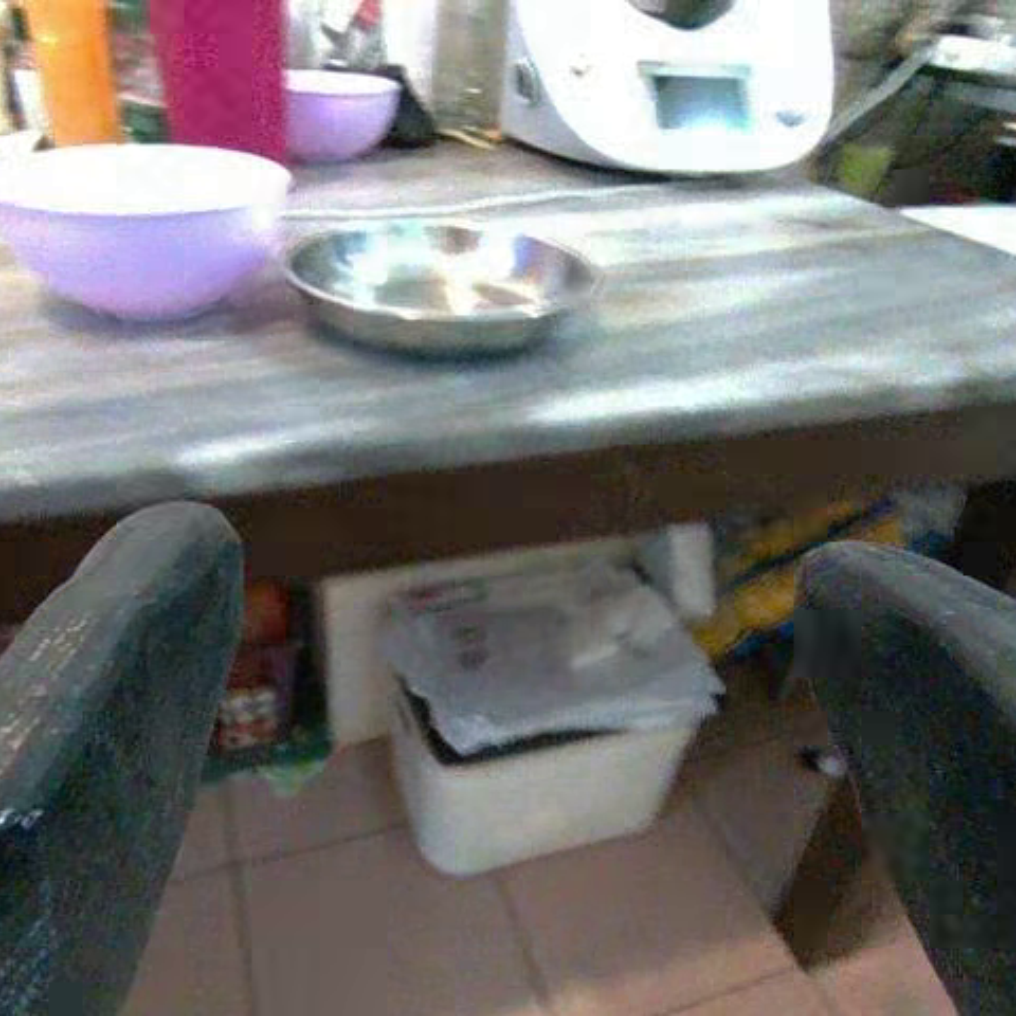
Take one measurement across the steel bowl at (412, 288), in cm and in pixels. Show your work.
Physical span ≈ 14.8 cm
Edges: (297, 288), (593, 288)
Apparent span = 593 − 297 = 296 px
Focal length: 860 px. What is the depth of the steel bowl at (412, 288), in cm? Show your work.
Depth = focal length × physical span / apparent span = 860 × 14.8 / 296 = 43.0 cm
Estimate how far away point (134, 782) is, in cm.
7.1
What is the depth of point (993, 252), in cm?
62.7
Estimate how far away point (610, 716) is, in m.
0.87
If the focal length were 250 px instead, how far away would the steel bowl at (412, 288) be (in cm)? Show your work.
Depth = focal length × physical span / apparent span = 250 × 14.8 / 296 = 12.5 cm
